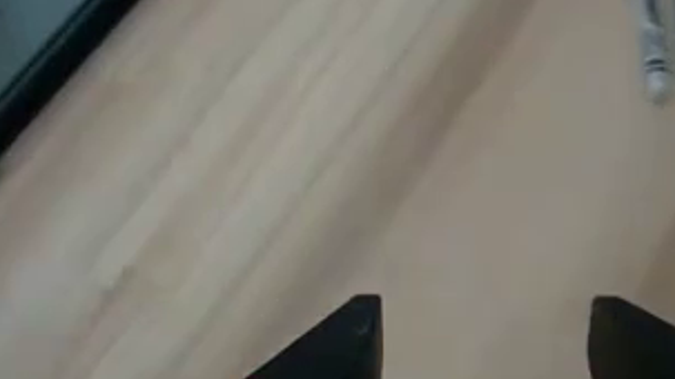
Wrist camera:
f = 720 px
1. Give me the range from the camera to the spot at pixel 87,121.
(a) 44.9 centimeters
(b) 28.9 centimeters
(a)
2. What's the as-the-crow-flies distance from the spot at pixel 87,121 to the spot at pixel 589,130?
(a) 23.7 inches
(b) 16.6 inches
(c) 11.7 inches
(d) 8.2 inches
(c)
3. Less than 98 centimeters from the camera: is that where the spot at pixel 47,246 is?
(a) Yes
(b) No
(a)
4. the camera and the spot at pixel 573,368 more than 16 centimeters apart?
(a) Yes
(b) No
(a)
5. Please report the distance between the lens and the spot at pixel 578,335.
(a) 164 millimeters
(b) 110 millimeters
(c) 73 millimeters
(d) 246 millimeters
(d)
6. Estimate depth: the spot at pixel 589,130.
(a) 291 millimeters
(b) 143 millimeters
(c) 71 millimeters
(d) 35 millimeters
(a)
